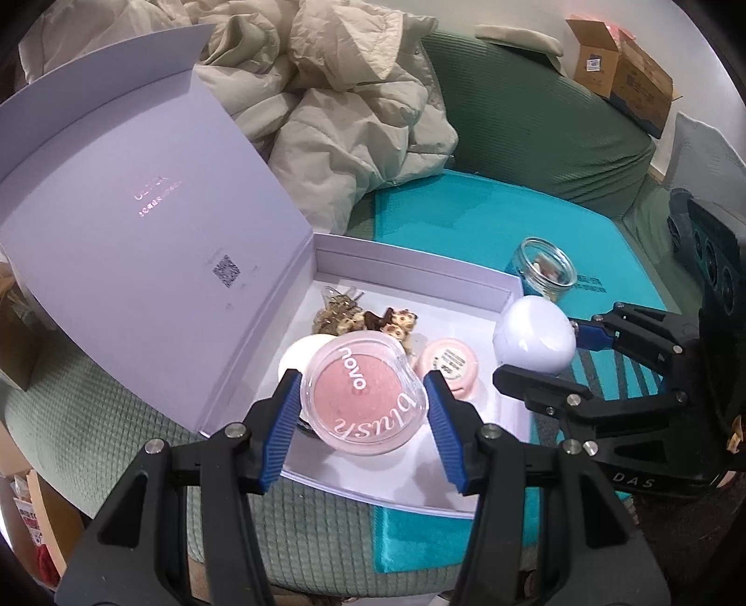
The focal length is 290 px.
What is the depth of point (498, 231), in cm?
41.6
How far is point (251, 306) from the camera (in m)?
0.209
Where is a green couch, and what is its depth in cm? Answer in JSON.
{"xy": [536, 112], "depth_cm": 45.1}
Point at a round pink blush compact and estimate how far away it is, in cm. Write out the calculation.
Location: (366, 393)
Edge pixels: (309, 424), (412, 368)
Size in pixels = √((412 − 309)² + (424 − 368)²) = 117 px
True size ≈ 4.3 cm
Depth = focal length × true size ÷ size in pixels = 290 × 4.3 ÷ 117 = 10.7 cm
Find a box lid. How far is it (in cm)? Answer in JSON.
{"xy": [154, 243], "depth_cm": 14.6}
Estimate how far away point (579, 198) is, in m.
0.598
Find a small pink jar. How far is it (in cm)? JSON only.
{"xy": [450, 366], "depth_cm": 20.7}
